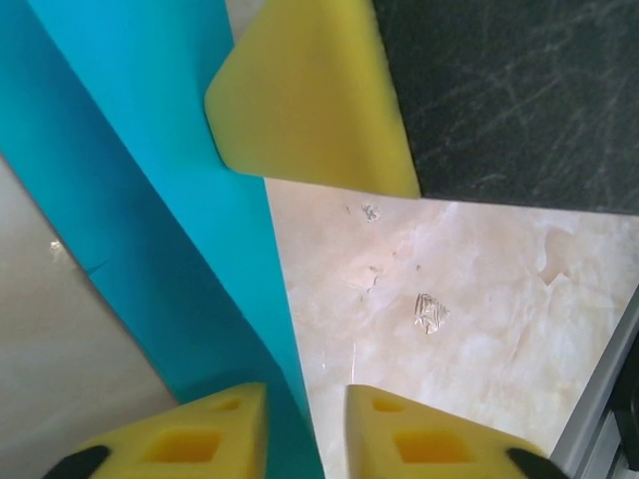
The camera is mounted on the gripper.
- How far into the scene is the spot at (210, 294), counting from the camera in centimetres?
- roughly 8.7cm
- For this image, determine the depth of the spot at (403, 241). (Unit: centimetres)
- roughly 14.3cm
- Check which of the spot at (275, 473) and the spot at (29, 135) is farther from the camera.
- the spot at (275, 473)
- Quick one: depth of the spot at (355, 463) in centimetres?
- roughly 8.6cm
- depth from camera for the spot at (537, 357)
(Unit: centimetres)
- roughly 19.6cm
